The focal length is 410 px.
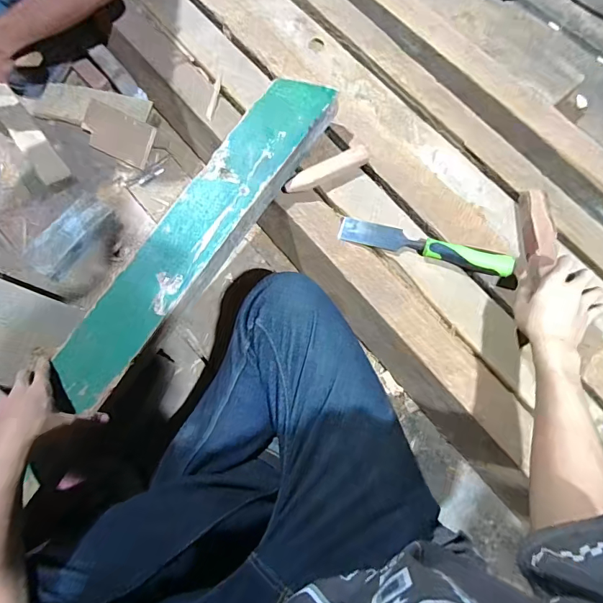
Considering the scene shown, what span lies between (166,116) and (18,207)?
1.131ft

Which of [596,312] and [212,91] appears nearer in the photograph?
[596,312]

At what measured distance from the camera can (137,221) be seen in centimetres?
80.1

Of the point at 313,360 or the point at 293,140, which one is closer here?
the point at 313,360

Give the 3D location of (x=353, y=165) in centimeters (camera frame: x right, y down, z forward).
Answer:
(8.6, -22.5, 67.5)

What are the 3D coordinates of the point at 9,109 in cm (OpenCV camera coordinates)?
(-61.7, -40.7, 86.6)

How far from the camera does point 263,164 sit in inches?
24.02

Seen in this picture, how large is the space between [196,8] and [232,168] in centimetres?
42.9

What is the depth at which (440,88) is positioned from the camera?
2.486 ft

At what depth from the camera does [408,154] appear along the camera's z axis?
70.2cm

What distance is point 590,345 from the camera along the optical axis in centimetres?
59.7

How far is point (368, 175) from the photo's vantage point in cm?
67.4

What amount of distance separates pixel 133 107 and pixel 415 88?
0.565m

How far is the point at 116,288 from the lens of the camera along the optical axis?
1.894 feet

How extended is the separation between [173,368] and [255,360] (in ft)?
0.772

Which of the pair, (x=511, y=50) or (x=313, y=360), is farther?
(x=511, y=50)

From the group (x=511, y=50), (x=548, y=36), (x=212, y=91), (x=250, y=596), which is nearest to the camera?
(x=250, y=596)

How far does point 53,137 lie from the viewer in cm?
83.5

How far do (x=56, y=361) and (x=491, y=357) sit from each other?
2.028 feet

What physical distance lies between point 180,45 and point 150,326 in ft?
1.823

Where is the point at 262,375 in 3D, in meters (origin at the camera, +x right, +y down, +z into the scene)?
(-0.051, 0.097, 0.533)

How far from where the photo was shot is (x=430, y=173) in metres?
0.685

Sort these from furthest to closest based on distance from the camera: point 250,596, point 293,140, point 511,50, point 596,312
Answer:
point 511,50
point 293,140
point 596,312
point 250,596
